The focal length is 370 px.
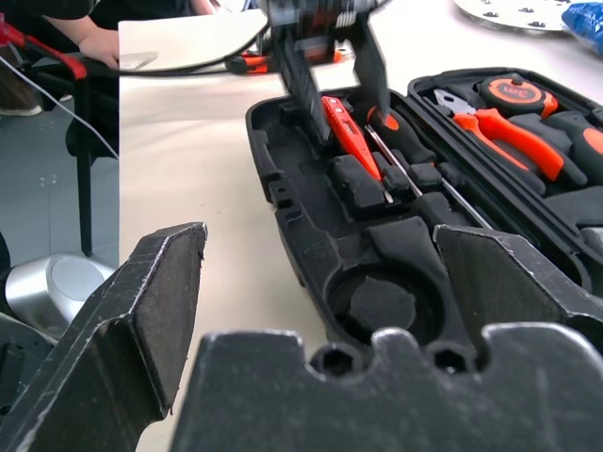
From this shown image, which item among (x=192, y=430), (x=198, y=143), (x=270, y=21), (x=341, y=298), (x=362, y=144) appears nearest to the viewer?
(x=192, y=430)

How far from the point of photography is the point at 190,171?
11.47 inches

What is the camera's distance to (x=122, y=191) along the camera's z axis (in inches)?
11.00

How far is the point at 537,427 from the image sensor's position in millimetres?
40

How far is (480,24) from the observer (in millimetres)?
546

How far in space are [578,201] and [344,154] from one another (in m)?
0.154

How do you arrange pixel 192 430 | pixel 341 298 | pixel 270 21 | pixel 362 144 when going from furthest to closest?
1. pixel 362 144
2. pixel 270 21
3. pixel 341 298
4. pixel 192 430

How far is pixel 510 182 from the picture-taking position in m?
0.237

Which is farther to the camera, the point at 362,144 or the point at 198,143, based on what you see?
the point at 198,143

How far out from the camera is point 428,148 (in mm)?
279

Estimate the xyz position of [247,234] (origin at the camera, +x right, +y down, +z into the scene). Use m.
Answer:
(-0.033, 0.008, 0.243)

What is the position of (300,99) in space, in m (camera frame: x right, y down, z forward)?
(0.001, -0.084, 0.256)

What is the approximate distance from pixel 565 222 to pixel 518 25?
1.437ft

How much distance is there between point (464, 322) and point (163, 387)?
68 mm

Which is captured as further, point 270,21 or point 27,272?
point 27,272

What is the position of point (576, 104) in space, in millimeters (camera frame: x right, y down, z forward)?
(237, -100, 317)

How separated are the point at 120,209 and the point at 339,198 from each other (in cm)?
15.8

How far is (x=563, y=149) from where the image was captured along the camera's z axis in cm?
27.0

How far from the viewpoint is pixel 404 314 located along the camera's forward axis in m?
0.181

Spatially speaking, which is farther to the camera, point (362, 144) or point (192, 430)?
point (362, 144)

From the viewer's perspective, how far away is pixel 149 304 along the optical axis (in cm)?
6.3

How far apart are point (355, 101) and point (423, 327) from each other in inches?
8.79

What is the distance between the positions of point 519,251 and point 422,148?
21.4 centimetres
